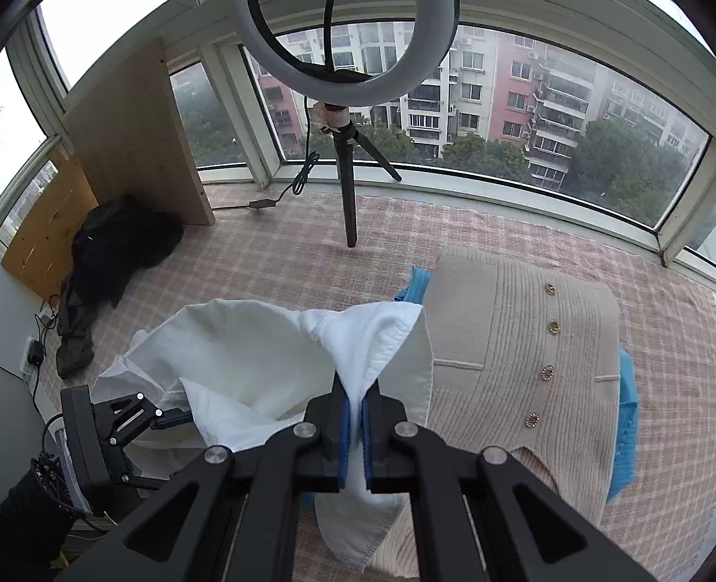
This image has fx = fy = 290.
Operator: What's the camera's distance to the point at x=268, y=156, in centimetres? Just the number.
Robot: 52.0
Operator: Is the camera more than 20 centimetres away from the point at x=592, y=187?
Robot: yes
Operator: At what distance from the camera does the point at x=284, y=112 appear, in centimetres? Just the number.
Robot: 45.6
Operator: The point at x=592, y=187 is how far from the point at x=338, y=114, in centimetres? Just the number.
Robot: 46.5
